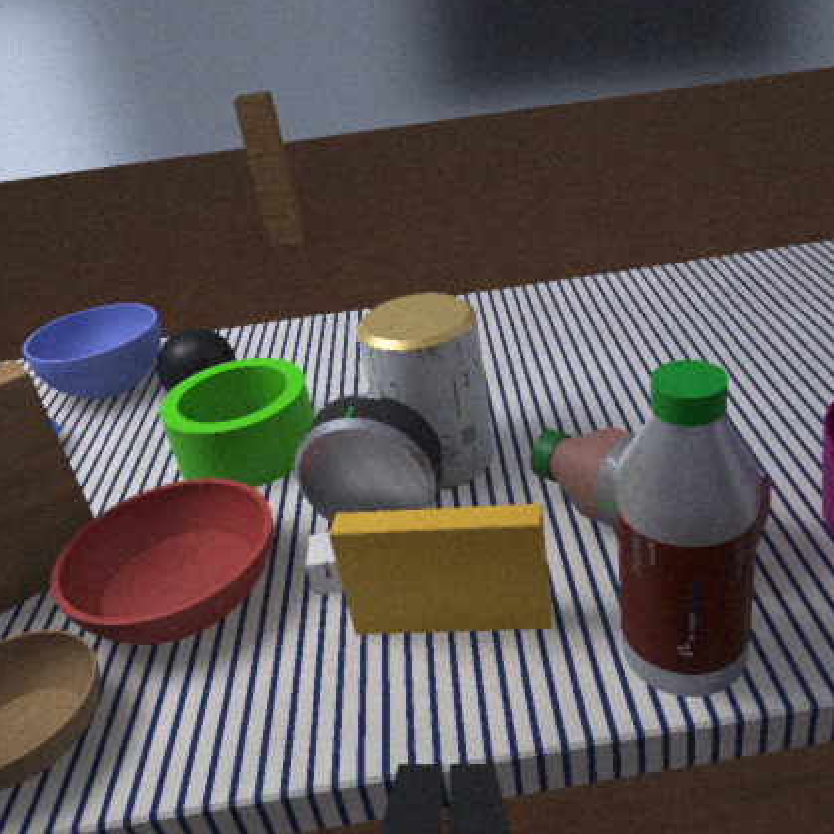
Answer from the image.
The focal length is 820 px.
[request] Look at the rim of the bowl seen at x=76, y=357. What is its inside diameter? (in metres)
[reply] 0.101
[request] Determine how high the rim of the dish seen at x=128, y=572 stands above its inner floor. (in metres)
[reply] 0.028
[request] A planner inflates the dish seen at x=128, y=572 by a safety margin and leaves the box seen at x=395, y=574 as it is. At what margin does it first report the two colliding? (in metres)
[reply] 0.053
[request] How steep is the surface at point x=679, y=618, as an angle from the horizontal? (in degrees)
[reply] 90
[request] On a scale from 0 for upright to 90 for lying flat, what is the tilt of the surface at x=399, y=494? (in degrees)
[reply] 0
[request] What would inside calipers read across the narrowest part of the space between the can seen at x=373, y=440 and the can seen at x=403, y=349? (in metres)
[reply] 0.008
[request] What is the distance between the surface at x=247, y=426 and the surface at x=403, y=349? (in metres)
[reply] 0.132
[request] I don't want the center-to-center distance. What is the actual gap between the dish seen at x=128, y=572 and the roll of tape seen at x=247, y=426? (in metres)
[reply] 0.032
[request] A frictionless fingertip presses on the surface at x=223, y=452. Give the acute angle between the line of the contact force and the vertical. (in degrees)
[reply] 90
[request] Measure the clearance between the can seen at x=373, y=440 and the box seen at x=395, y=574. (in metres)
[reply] 0.055
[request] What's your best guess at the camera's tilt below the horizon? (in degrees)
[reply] 32
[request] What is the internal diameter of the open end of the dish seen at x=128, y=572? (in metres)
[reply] 0.112
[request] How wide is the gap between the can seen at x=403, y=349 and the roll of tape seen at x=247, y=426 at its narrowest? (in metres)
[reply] 0.059
